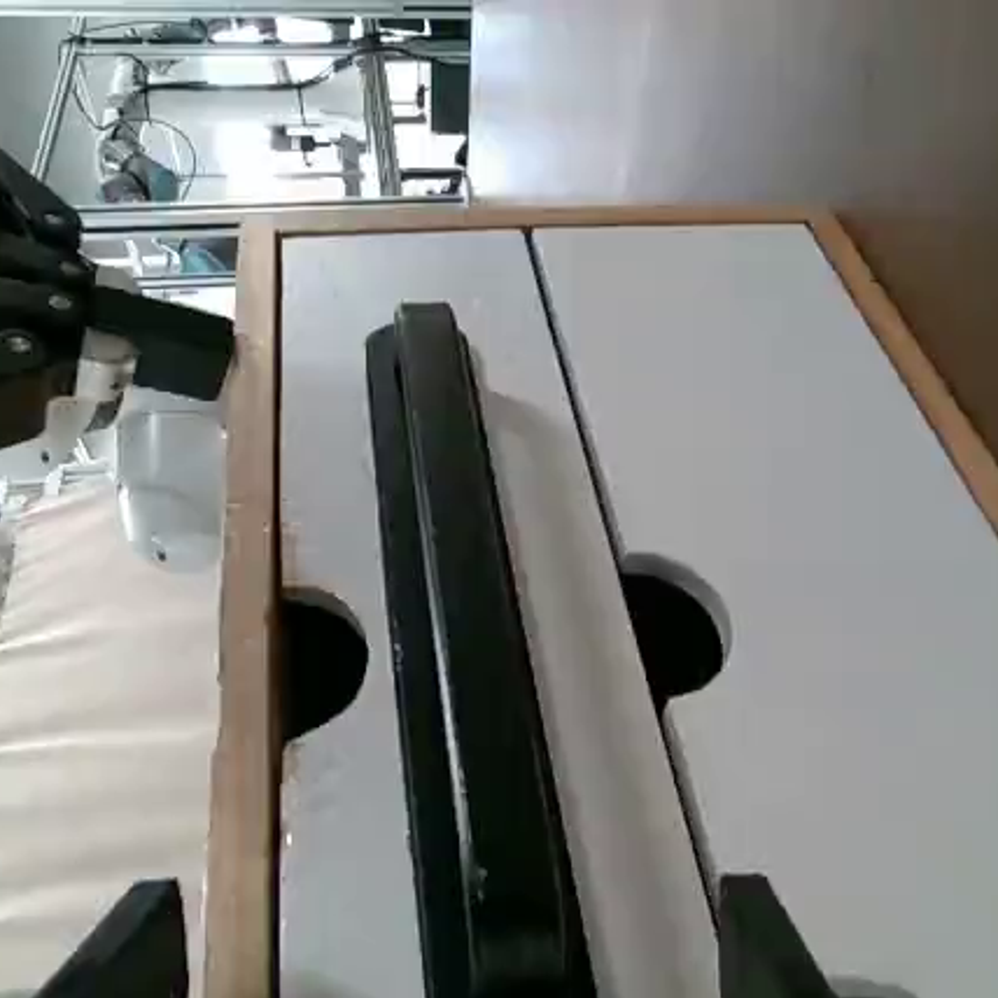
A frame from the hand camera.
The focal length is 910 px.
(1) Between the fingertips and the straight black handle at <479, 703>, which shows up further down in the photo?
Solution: the fingertips
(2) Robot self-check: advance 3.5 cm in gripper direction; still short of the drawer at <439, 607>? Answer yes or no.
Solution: no
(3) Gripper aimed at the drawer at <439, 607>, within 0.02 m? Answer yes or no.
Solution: no
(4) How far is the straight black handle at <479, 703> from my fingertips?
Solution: 3.1 cm
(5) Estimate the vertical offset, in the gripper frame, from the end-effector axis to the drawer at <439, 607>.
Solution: up: 4.5 cm
